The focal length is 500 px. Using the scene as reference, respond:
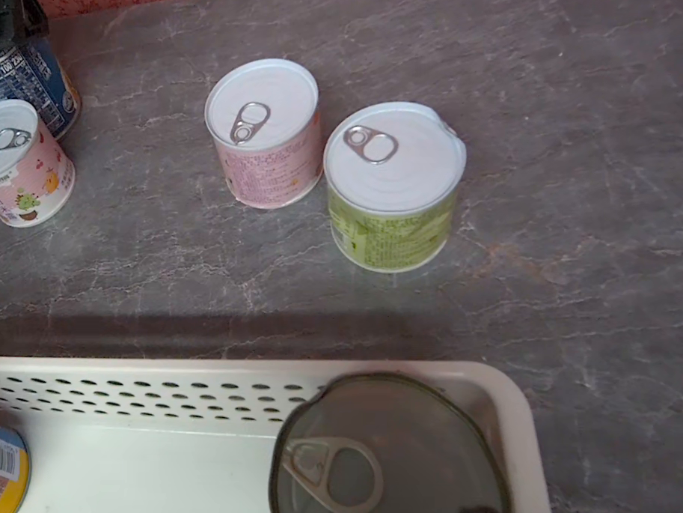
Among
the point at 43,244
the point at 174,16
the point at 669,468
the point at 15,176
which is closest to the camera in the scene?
the point at 669,468

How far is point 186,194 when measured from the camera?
1.223ft

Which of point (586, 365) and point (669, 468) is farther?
point (586, 365)

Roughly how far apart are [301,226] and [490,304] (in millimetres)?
123

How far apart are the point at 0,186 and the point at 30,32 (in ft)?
0.360

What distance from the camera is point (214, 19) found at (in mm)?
474

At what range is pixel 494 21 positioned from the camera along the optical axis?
0.440 meters

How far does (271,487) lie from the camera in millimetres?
171

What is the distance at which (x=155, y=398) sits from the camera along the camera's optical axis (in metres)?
0.247

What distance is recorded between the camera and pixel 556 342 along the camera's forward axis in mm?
312

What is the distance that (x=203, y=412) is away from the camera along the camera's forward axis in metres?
0.262

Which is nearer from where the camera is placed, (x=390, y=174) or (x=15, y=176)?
(x=390, y=174)

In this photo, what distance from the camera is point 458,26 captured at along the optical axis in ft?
1.442

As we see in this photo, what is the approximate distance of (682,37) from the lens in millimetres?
415

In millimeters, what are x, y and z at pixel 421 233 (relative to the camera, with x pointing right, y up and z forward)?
(41, 12, 305)

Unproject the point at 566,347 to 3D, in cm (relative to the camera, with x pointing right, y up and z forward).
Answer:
(11.4, -4.6, 31.0)

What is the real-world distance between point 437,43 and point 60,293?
0.346 m

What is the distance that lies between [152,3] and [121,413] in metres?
0.412

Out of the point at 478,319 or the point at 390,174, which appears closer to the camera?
the point at 390,174

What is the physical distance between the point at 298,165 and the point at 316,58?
0.141 metres

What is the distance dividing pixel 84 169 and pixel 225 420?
0.250 meters

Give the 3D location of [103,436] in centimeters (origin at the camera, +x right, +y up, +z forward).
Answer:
(-14.5, -10.3, 28.2)

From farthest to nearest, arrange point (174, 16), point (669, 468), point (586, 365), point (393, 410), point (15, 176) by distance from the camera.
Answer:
1. point (174, 16)
2. point (15, 176)
3. point (586, 365)
4. point (669, 468)
5. point (393, 410)
